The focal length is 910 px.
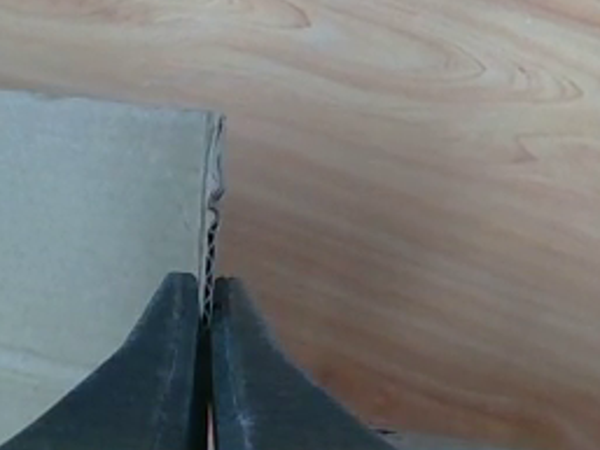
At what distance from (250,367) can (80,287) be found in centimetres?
9.4

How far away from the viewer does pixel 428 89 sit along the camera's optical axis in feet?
1.028

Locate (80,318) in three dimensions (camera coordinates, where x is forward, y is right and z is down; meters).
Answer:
(0.190, -0.047, 0.020)

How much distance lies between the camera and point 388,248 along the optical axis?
0.995 feet

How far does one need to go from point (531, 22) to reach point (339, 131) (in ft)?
0.246

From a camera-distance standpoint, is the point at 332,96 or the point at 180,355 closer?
the point at 180,355

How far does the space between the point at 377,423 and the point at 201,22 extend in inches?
6.05

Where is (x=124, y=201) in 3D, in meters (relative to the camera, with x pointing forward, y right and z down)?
(0.182, -0.036, -0.005)

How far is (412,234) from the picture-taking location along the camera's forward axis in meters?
0.303

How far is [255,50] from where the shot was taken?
12.76 inches

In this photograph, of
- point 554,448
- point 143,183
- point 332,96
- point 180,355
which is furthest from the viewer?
point 332,96

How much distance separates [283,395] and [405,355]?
0.666 feet

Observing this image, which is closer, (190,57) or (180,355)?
(180,355)

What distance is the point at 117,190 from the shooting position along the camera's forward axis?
0.181m

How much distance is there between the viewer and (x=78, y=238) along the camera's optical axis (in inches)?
7.33

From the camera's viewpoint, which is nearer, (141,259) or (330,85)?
(141,259)

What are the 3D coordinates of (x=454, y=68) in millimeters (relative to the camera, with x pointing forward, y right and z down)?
(314, 52, -54)

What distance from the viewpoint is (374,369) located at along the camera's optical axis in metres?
0.295

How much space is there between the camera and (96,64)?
0.330 metres

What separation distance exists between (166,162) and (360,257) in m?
0.136

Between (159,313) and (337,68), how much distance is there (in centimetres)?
20.8

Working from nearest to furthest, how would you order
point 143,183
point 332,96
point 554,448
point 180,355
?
1. point 180,355
2. point 143,183
3. point 554,448
4. point 332,96

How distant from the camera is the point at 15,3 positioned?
0.340 meters
